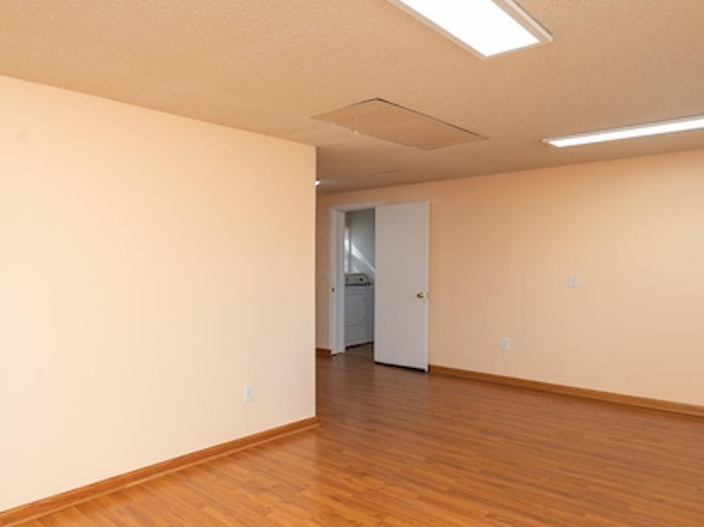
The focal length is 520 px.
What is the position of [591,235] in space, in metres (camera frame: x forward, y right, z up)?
(5.15, 2.32, 0.27)

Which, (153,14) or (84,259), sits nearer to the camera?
(153,14)

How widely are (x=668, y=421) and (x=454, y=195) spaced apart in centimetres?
305

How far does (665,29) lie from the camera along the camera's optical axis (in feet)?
7.19

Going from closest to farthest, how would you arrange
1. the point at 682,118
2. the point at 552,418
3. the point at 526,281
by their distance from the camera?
the point at 682,118
the point at 552,418
the point at 526,281

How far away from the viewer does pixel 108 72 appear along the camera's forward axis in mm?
2519

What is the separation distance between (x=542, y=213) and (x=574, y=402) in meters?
1.91

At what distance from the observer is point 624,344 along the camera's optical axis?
4960mm

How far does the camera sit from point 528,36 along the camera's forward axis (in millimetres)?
2207

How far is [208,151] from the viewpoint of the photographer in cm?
346

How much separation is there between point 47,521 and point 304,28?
2694 millimetres

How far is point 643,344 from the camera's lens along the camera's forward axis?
4861mm

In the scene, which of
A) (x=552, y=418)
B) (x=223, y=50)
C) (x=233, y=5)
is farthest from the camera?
(x=552, y=418)

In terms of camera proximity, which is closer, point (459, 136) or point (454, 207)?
point (459, 136)

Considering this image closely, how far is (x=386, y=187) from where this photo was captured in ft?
21.6

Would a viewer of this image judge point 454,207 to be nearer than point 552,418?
No

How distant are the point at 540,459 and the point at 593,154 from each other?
2.75 m

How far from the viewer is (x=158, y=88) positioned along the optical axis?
108 inches

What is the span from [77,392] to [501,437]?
2.97 meters

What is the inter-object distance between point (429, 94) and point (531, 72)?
21.7 inches

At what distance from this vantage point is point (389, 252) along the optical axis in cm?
655

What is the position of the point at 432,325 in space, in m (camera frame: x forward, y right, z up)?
(6.26, 0.96, -0.76)

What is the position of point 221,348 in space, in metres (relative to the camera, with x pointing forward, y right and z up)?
(3.54, -0.91, -0.59)
